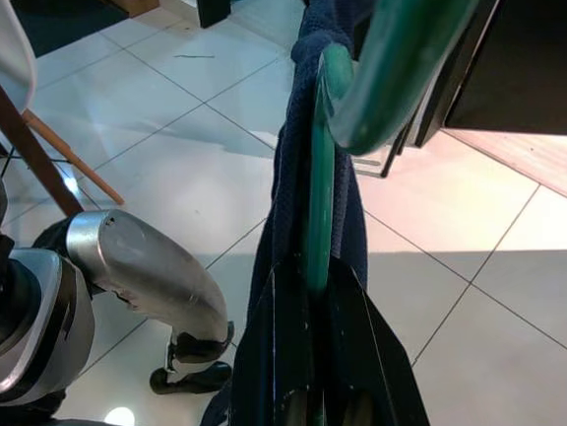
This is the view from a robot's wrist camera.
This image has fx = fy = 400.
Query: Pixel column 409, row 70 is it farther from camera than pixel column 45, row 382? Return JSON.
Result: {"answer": false}
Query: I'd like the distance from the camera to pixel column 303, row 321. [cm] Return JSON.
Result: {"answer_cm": 7.0}
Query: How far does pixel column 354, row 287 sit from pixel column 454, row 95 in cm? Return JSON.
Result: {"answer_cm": 131.4}
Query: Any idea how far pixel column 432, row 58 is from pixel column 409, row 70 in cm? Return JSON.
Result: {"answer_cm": 0.5}
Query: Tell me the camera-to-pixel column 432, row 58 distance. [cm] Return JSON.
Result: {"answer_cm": 6.8}
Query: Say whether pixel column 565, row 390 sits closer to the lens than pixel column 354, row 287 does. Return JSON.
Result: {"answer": false}
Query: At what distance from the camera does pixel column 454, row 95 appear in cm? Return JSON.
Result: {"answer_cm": 122.9}
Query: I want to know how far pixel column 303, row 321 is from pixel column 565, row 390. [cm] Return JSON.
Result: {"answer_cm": 109.7}
